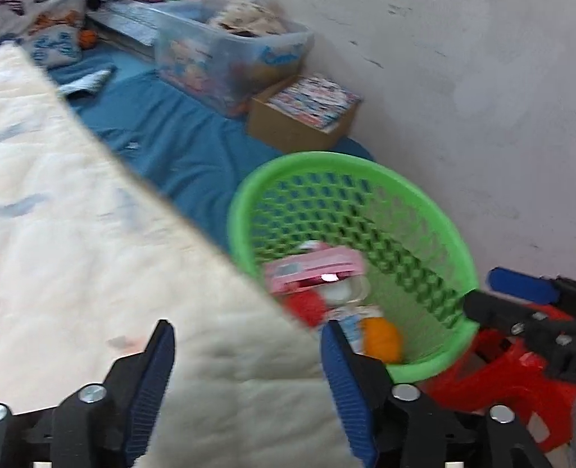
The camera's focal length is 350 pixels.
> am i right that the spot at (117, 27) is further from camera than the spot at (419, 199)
yes
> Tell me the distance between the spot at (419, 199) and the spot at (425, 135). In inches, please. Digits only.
21.7
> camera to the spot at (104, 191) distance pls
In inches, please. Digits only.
9.4
